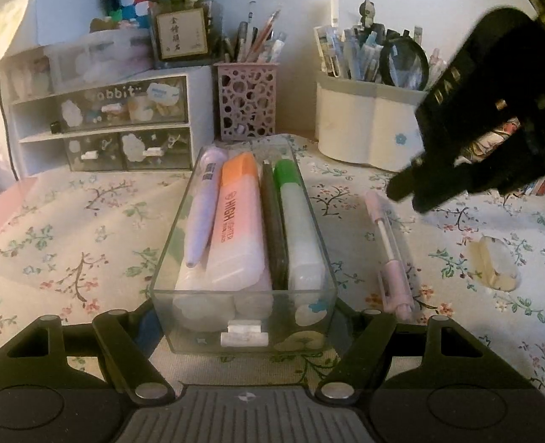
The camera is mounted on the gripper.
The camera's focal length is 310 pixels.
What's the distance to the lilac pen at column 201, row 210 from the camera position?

Approximately 154 millimeters.

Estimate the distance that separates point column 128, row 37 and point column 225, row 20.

Approximately 144 millimeters.

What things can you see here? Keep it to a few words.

Markers, clear container, drawers, pen holders, scissors, gripper

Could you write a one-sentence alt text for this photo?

A clear container of colorful markers sits on a patterned tabletop in front of a gripper, with desk supplies behind it.

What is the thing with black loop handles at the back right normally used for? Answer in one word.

Cutting

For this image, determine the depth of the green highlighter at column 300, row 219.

Approximately 151 millimeters.

